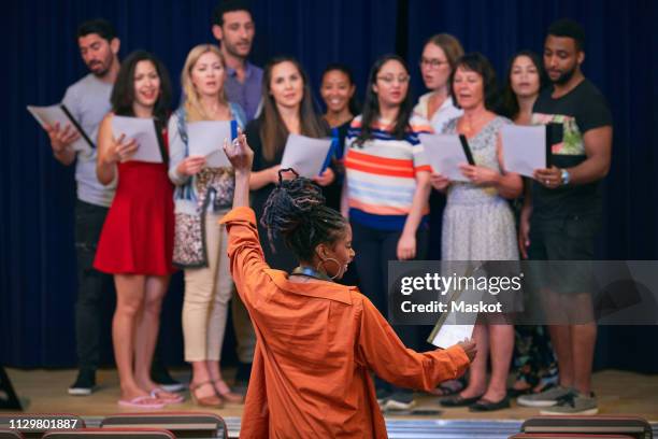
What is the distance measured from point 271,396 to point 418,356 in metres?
0.44

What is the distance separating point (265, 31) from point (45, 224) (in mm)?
1728

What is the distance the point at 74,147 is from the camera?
11555 mm

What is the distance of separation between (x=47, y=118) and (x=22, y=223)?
7.01ft

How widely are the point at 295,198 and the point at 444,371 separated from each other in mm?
624

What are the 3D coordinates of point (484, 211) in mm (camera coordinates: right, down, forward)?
(727, -38, 10586)

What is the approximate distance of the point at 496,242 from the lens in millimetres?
10531

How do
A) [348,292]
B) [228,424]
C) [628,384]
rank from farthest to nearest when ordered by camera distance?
[628,384] > [228,424] > [348,292]

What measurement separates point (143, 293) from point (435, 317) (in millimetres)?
3889

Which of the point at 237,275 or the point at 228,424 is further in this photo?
the point at 228,424

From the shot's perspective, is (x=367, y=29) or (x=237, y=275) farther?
(x=367, y=29)

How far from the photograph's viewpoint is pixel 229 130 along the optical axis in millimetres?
10375

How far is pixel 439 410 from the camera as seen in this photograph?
10.4m

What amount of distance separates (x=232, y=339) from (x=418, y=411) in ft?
9.37

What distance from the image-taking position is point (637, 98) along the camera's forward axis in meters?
12.4

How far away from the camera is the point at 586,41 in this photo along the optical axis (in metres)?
12.4

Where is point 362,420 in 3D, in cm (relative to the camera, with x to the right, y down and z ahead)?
(9, 55, 618)

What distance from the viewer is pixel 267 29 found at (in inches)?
505

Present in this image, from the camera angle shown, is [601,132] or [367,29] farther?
[367,29]

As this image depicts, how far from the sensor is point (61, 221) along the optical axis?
13242 millimetres

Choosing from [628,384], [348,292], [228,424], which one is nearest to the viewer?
[348,292]

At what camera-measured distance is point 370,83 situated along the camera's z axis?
10758mm

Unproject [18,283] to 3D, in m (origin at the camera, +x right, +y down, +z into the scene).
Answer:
(-1.83, 0.38, 13.31)
